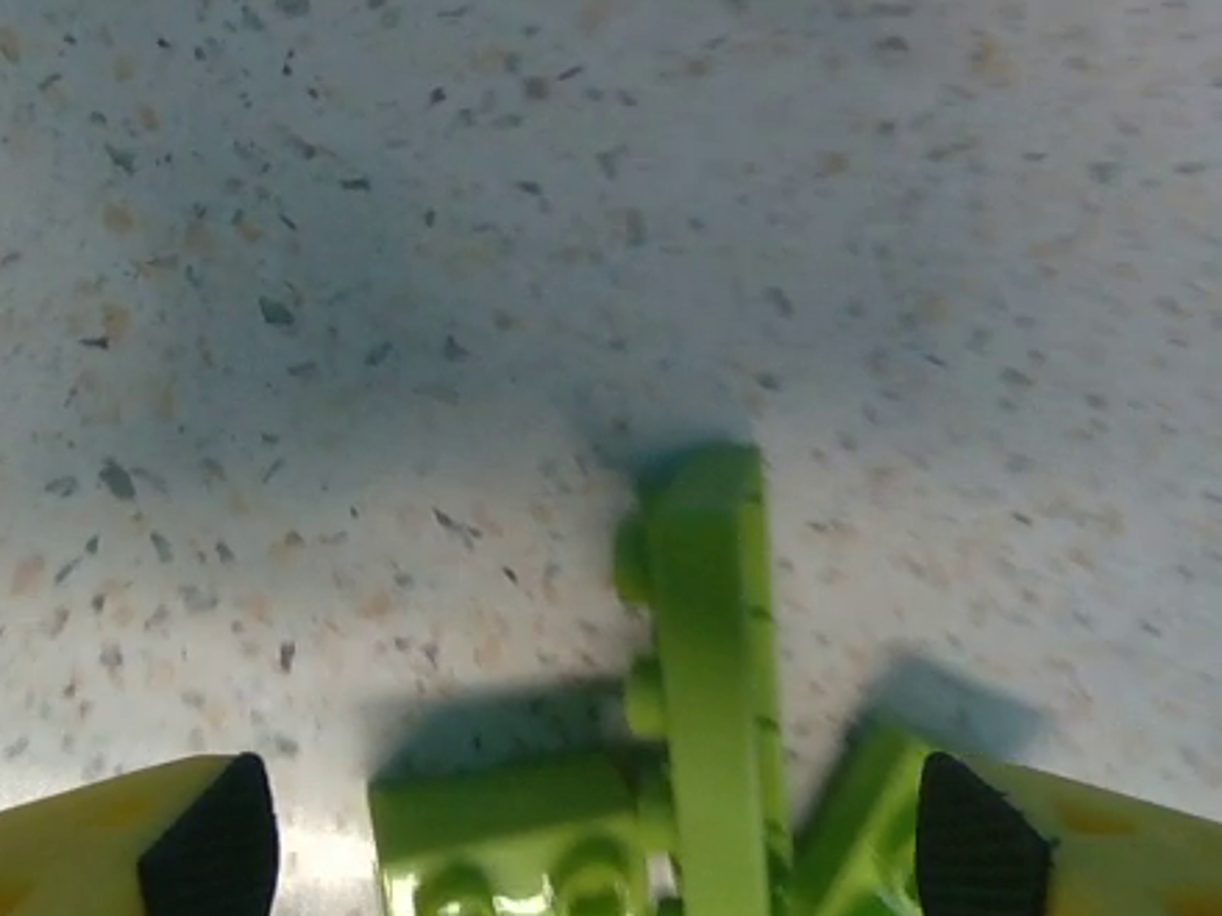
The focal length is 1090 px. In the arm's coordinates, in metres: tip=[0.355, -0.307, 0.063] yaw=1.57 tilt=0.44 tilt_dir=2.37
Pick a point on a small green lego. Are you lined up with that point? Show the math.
Small green lego: at (510, 870)
Where the gripper would land: (479, 625)
Error right in the image ≈ -0.001 m
Error up in the image ≈ -0.024 m
Image right, in the arm's axes = (cos(yaw), sin(yaw)) = (cos(1.57), sin(1.57)) = (0.001, 1.000)
Image up, in the arm's axes = (-sin(yaw), cos(yaw)) = (-1.000, 0.001)
Move = error right × image right + error up × image up = -0.001 × (0.001, 1.000) + (-0.024) × (-1.000, 0.001) = (0.024, -0.001) m
New position = tip + move = (0.355, -0.307) + (0.024, -0.001) = (0.379, -0.308) m
Distance to move = √(0.024² + (-0.001)²) = 0.024 m
Lined up (within 0.02 m)? 0.024 ≥ 0.02, so no
